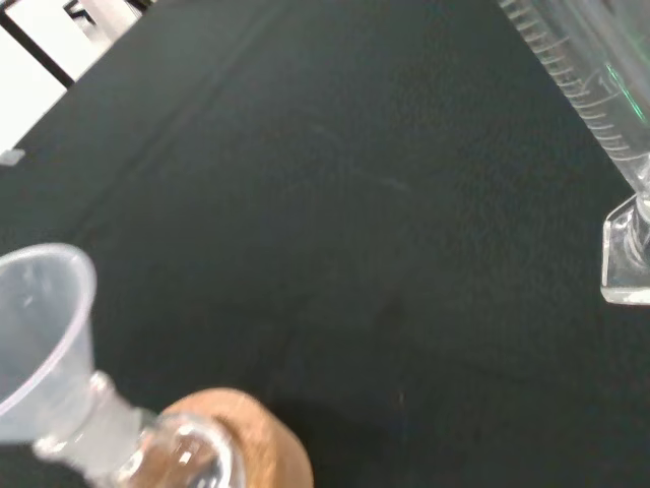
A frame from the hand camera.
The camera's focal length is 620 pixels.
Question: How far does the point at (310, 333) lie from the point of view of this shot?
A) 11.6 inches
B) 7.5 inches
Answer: A

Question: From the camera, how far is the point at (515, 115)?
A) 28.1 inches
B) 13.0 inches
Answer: B

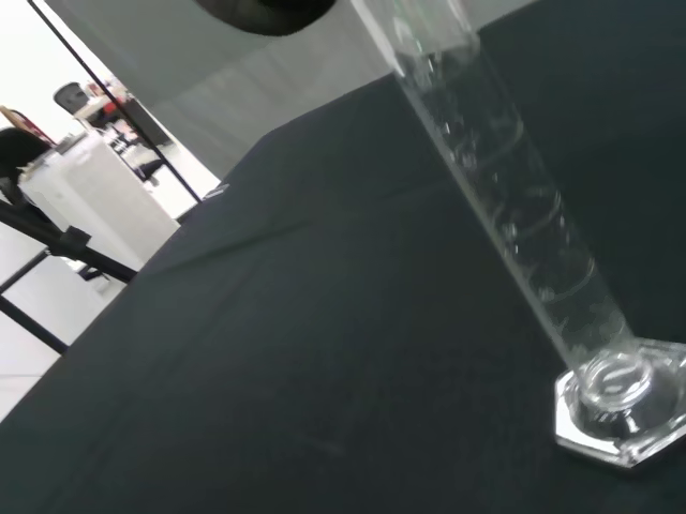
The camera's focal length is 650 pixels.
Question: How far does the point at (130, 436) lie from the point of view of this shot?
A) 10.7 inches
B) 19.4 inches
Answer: B

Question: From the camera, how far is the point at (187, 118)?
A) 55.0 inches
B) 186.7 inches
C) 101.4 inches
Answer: C

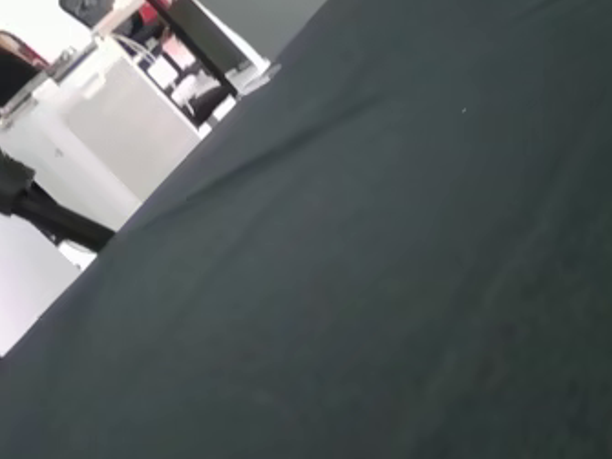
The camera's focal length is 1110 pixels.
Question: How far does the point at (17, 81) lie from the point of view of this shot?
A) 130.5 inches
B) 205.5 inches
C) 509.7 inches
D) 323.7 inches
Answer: A

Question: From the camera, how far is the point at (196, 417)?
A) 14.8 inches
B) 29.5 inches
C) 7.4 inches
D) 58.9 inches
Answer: A

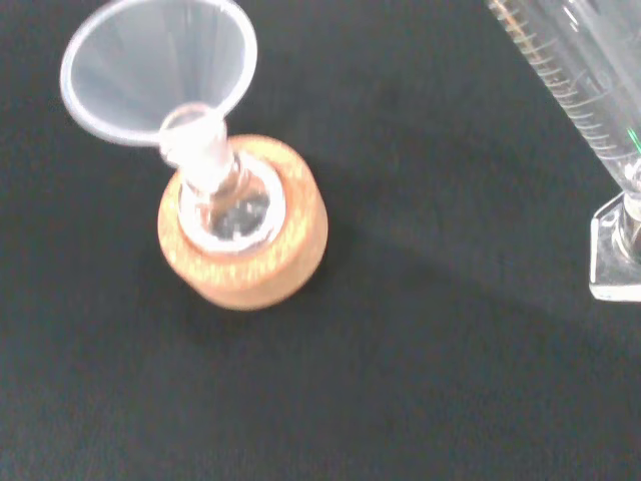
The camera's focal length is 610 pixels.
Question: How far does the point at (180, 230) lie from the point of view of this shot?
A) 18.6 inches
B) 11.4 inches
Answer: B

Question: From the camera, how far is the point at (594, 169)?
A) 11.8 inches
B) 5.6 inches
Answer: A

